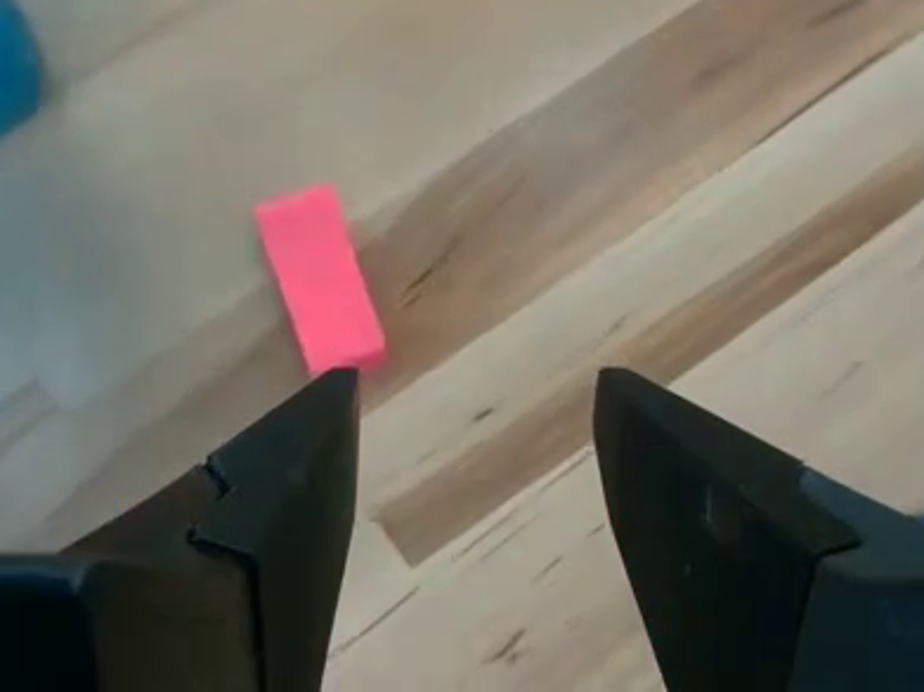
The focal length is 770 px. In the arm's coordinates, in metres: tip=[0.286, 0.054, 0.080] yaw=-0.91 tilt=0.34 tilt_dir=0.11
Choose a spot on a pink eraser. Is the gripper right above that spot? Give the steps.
Pink eraser: pixel (317, 277)
Spot straight below the gripper: (393, 324)
Offset right in the image ≈ -0.020 m
Offset up in the image ≈ 0.013 m
Image right, in the arm's axes = (cos(yaw), sin(yaw)) = (cos(-0.91), sin(-0.91)) = (0.614, -0.790)
Image up, in the arm's axes = (-sin(yaw), cos(yaw)) = (0.790, 0.614)
Move = offset right · image right + offset up · image up = -0.020 · (0.614, -0.790) + 0.013 · (0.790, 0.614) = (-0.002, 0.024) m
Target = tip + move = (0.286, 0.054) + (-0.002, 0.024) = (0.284, 0.078) m
Distance to move = √((-0.002)² + 0.024²) = 0.024 m
Lined up (within 0.02 m)? 0.024 ≥ 0.02, so no
